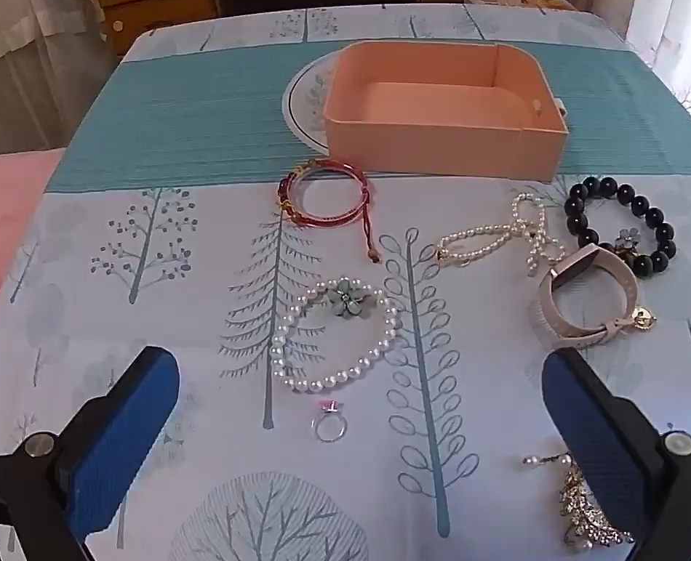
Checking: how far is the green flower near <348, 299> from my camera right now? Round it.
0.27 metres
I'm wondering how far the pink watch near <583, 304> is from the green flower near <348, 299>. Round it.
0.15 metres
how far away is pixel <642, 398> from pixel <557, 322>
Round it.
0.07 metres
How far back from the lens is the pink watch near <583, 304>? Round it.
0.25 metres
Estimate how far from the lens pixel <369, 162> is. Round it.
0.32 metres
How far is pixel <382, 451> from me, looking through this camera? Round it.
0.22 metres
I'd like the distance from the camera to pixel <124, 182>. Round it.
0.34 metres
